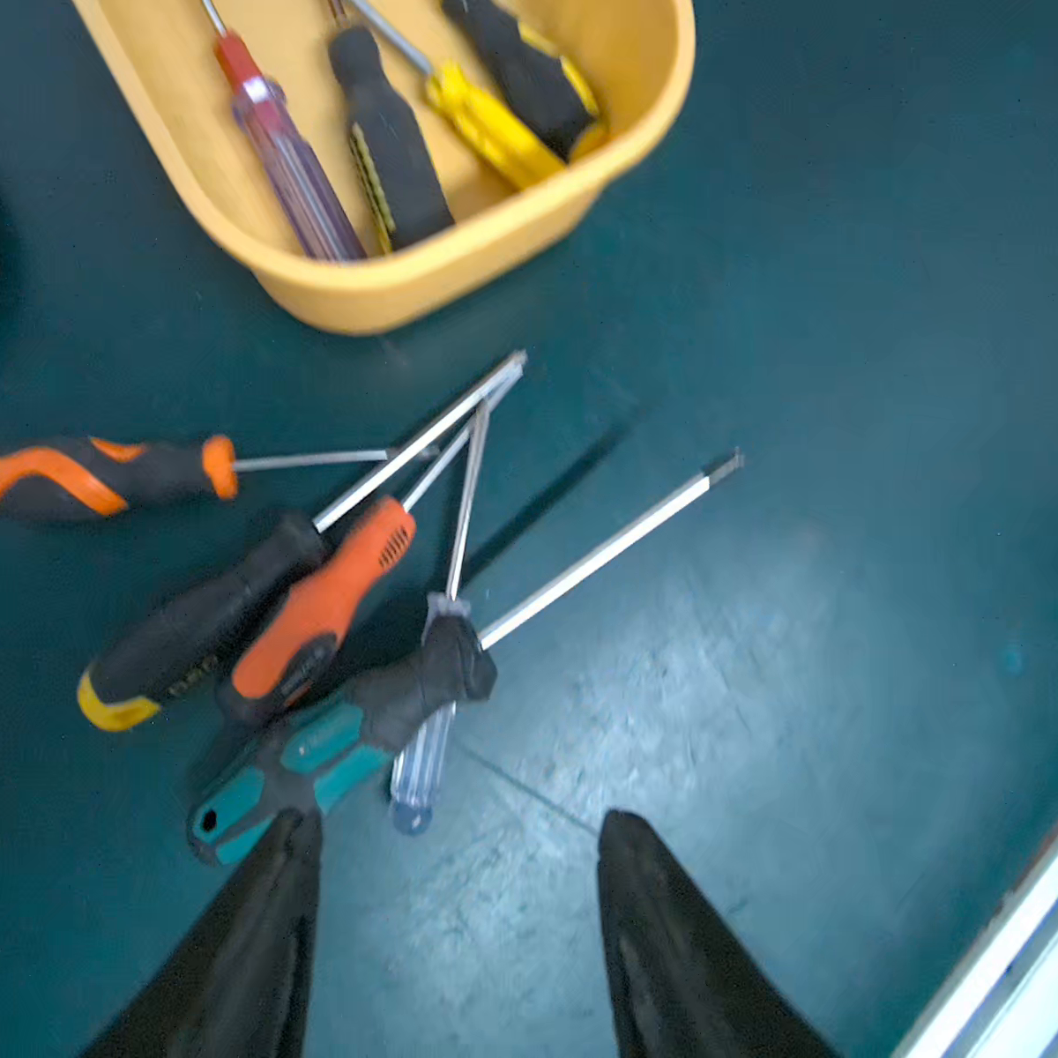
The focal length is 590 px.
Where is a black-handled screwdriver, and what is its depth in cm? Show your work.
Location: (391, 152)
Endpoints: (347, 131), (410, 108)
Size in pixels = √((410 - 347)² + (131 - 108)²) = 67 px
Physical size ≈ 2.3 cm
Depth = focal length · physical size / size in pixels = 590 · 2.3 / 67 = 20.3 cm
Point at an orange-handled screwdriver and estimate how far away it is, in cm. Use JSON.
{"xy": [67, 479], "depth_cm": 18.5}
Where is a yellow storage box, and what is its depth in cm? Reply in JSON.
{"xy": [625, 41], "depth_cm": 19.8}
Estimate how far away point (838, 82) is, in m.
0.261
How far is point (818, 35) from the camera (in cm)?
26.2
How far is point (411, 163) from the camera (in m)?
0.205
